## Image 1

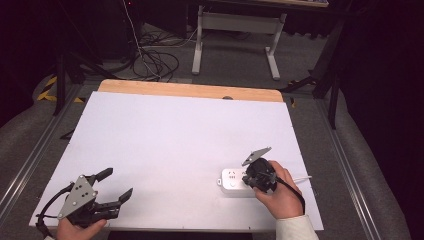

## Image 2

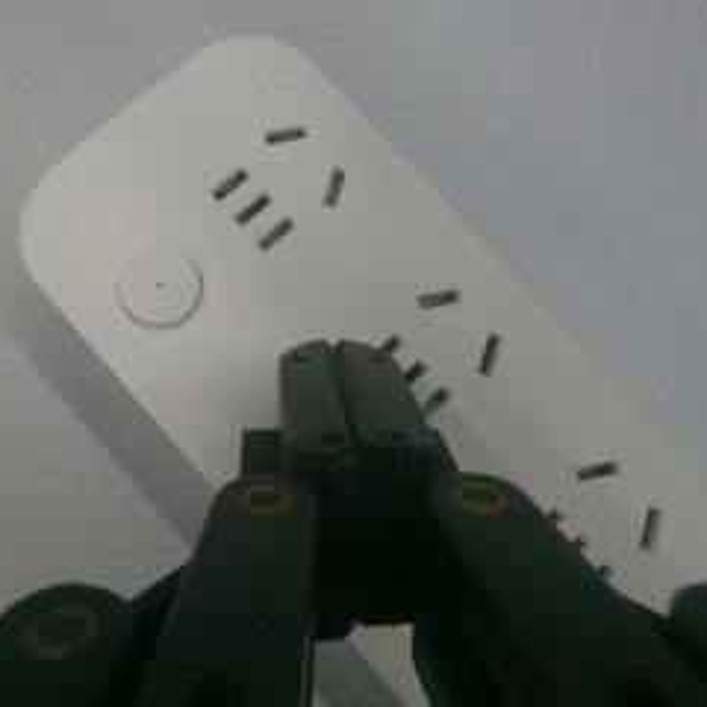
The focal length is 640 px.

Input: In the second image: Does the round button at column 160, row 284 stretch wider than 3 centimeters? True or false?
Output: False.
